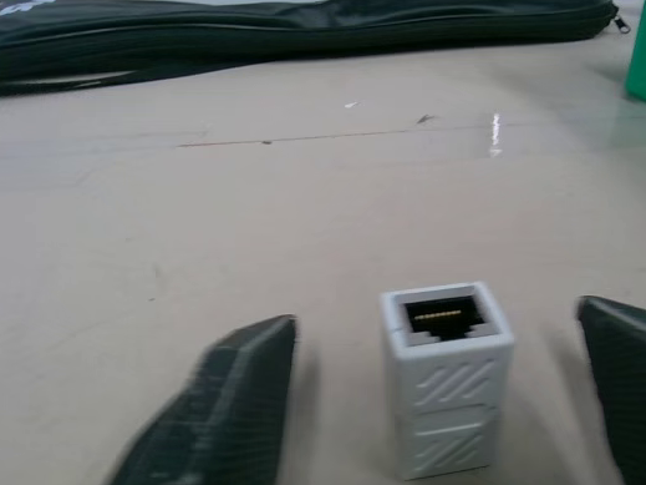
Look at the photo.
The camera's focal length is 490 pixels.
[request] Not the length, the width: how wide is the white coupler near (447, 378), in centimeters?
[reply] My estimate is 1.9 cm.
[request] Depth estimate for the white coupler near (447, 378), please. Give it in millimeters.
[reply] 81 mm or so.
